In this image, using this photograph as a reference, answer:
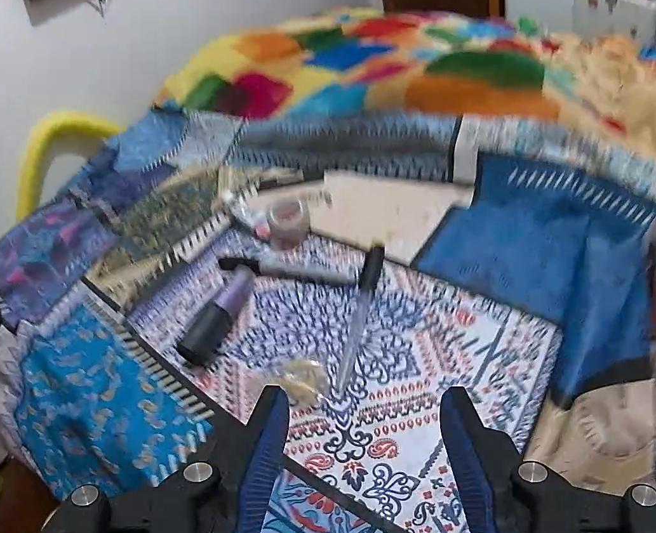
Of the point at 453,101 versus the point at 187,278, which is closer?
the point at 187,278

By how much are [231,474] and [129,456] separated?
0.228 meters

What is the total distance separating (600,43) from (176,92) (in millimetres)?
1062

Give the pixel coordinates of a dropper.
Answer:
[359,313]

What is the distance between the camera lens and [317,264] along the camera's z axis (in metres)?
0.329

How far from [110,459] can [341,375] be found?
19.6 cm

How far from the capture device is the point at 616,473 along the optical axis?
6.62 inches

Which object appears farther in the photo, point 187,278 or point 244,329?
point 187,278

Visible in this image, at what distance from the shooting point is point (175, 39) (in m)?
1.316

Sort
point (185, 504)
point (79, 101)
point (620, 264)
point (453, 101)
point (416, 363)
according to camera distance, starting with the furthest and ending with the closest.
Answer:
point (79, 101) → point (453, 101) → point (620, 264) → point (416, 363) → point (185, 504)

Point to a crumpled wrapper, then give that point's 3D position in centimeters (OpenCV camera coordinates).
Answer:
(302, 377), at (-1.8, 7.4, 25.7)

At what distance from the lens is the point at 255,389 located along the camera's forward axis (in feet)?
0.843

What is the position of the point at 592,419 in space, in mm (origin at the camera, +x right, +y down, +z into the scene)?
(165, 93, 190)

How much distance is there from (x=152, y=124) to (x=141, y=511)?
0.841 m

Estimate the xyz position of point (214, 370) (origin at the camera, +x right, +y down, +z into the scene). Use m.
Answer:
(-0.085, 0.075, 0.275)

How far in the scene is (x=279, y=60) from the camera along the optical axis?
701 mm

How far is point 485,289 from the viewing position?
276 mm

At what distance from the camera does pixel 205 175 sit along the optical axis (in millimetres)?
499

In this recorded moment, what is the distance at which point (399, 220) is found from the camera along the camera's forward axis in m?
0.349
